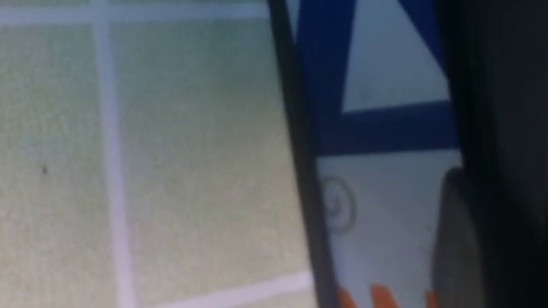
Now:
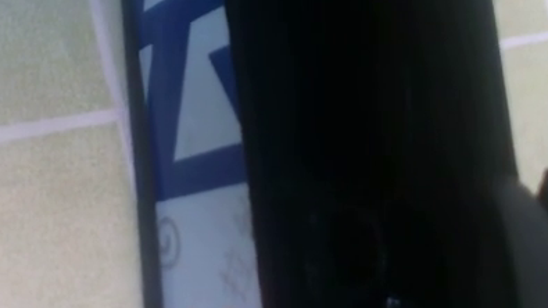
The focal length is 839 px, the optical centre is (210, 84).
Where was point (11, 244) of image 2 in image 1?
[171, 137]
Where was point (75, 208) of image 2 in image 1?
[239, 108]
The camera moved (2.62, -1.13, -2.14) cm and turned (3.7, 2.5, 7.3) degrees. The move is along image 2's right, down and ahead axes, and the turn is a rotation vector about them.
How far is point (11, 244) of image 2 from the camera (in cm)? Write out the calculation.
Same point in image 1: (171, 137)
Lens distortion: small
Without the rotation = (171, 137) rotated by (-3.7, -2.5, -7.3) degrees = (145, 199)
Parallax in x = 145 - 11 = 134 px
Pixels from centre = 145 - 210 = -65 px
Depth = (focal length * move right - pixels from centre * move ahead) / parallax = (839 * 2.62 - (-65) * (-2.14)) / 134 = (2198.18 - 139.1) / 134 = 2059.08 / 134 = 15.4 cm
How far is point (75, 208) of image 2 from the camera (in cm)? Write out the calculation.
Same point in image 1: (239, 108)
Lens distortion: small
Without the rotation = (239, 108) rotated by (-3.7, -2.5, -7.3) degrees = (209, 161)
Parallax in x = 209 - 75 = 134 px
Pixels from centre = 209 - 210 = -1 px
Depth = (focal length * move right - pixels from centre * move ahead) / parallax = (839 * 2.62 - (-1) * (-2.14)) / 134 = (2198.18 - 2.14) / 134 = 2196.04 / 134 = 16.4 cm
